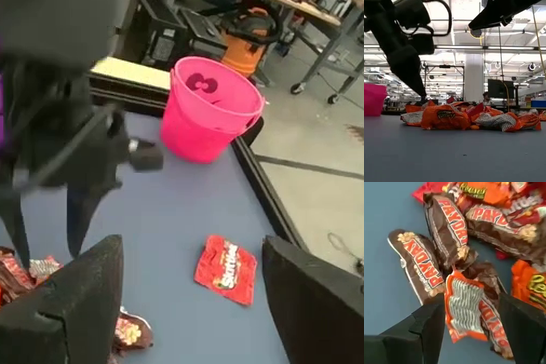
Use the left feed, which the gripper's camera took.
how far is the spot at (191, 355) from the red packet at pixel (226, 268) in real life Approximately 0.12 m
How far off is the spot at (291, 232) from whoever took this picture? Approximately 0.52 m
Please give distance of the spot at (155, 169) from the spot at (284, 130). Approximately 2.79 m
